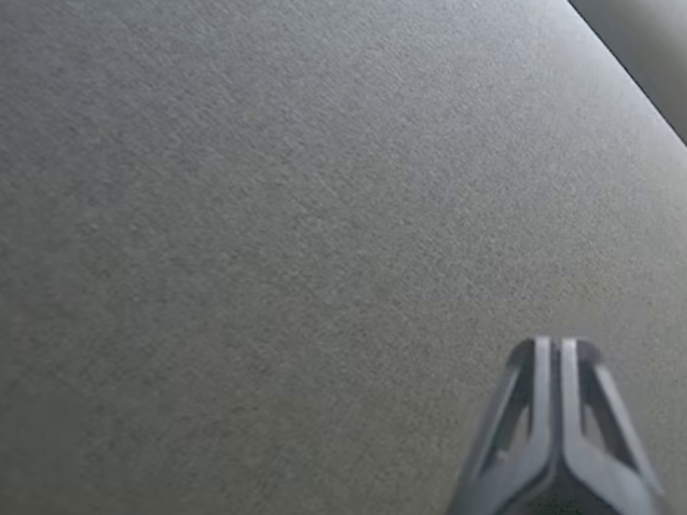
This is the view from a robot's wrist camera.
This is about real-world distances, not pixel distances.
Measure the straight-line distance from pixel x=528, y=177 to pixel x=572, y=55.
The distance is about 14.1 cm.
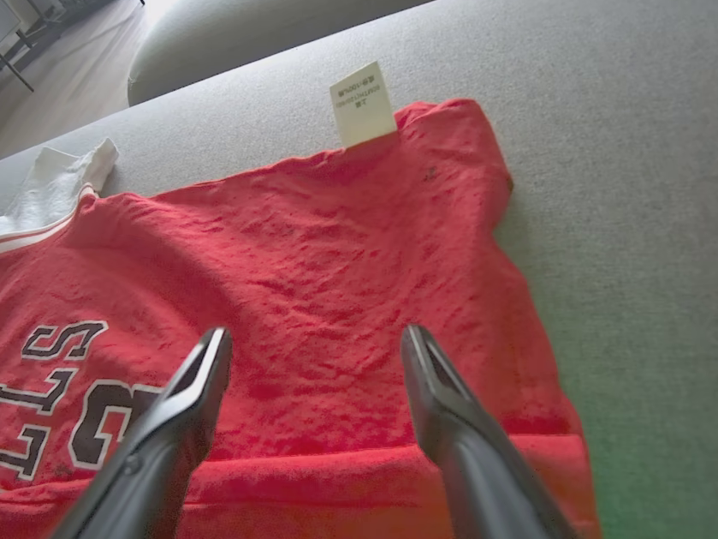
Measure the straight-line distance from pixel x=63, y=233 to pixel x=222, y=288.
The distance is about 16.0 cm.
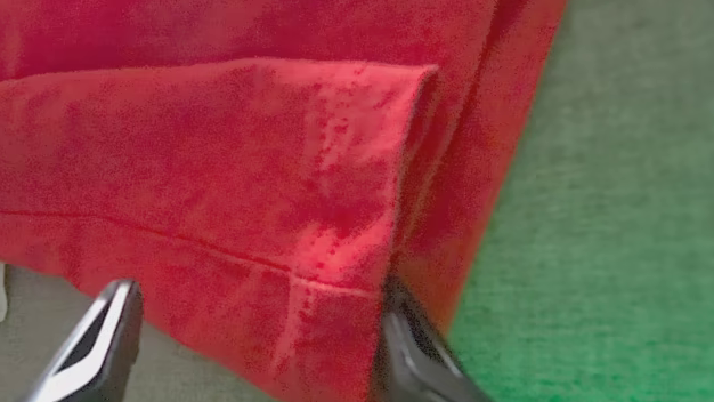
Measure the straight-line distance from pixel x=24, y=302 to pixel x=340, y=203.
The distance is about 13.3 cm.
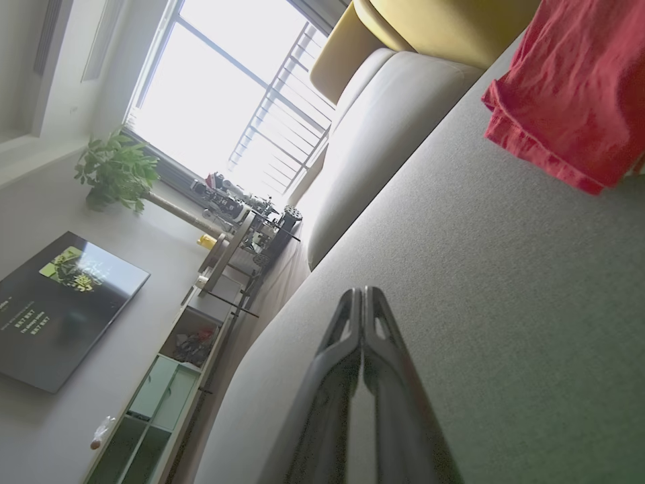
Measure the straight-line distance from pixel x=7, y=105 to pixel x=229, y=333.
The distance is about 273.0 cm.
